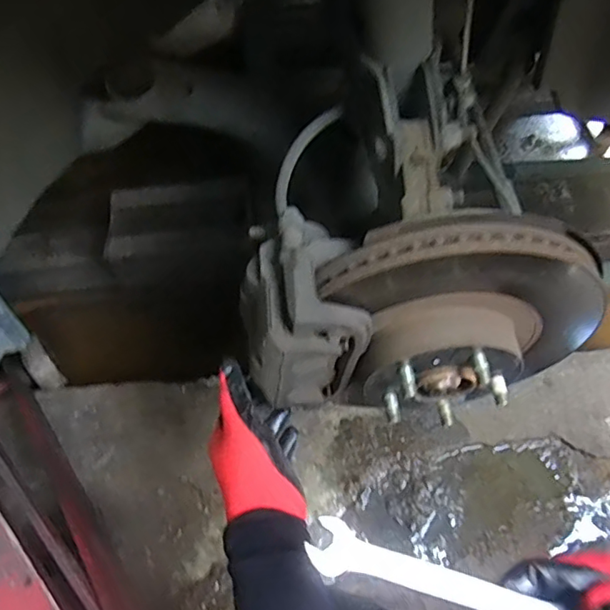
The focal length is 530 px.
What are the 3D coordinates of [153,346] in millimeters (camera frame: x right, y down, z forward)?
(-277, 76, 968)

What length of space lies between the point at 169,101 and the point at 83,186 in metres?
0.504

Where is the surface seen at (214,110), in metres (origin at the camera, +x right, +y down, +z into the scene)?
(-0.110, -0.237, 0.646)

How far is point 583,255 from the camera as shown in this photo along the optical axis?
15.85 inches

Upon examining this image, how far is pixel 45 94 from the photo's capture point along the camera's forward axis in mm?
522

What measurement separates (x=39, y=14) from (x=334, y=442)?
628 millimetres

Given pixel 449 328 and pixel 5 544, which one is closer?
pixel 449 328

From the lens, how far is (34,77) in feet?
1.643

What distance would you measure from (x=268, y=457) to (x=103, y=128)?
467 mm

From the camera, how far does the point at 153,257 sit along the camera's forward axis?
857 millimetres

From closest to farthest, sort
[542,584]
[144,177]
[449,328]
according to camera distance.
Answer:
1. [542,584]
2. [449,328]
3. [144,177]

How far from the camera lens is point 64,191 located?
1.030m

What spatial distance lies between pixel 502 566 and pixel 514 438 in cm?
17.5

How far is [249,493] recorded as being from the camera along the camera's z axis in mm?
399

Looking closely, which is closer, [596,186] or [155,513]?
[155,513]

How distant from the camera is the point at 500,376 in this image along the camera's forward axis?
464 mm

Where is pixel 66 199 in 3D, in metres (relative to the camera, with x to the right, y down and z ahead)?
(-0.469, -0.207, 1.040)

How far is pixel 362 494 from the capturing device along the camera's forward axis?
755mm

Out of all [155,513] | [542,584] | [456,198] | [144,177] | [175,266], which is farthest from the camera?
[144,177]

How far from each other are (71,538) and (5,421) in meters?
0.321

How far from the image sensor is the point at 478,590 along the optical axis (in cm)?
32.0

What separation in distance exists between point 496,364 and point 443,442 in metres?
0.347
